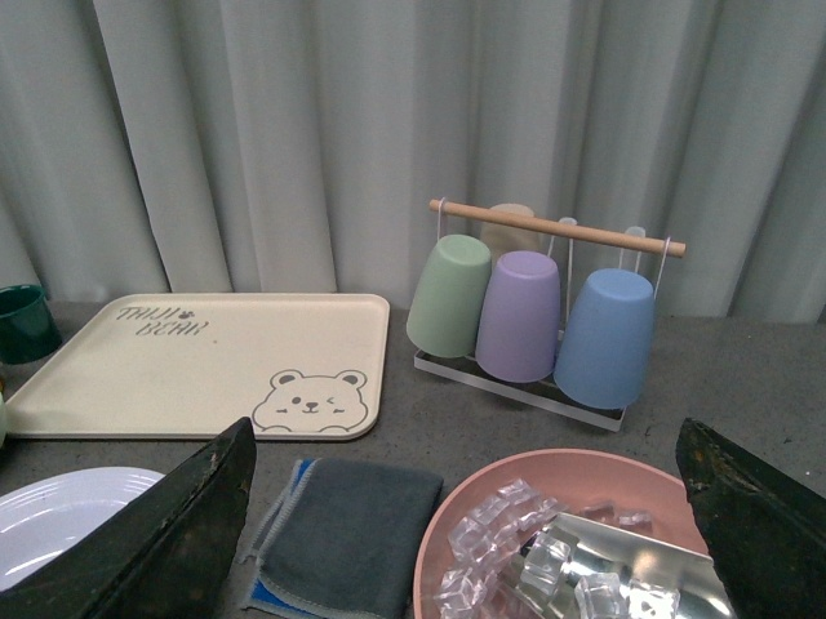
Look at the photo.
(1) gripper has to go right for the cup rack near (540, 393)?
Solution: yes
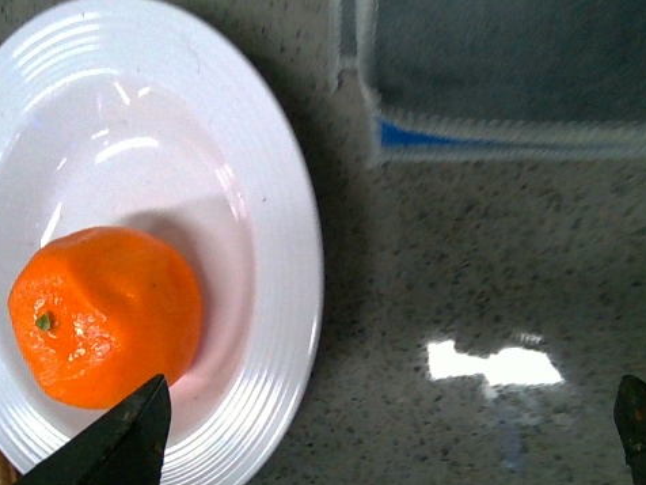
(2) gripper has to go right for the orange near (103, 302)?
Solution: no
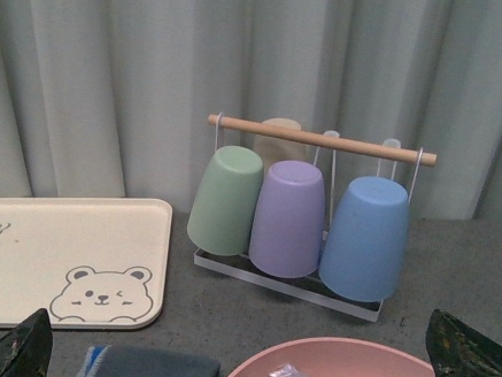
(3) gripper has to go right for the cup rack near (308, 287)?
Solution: yes
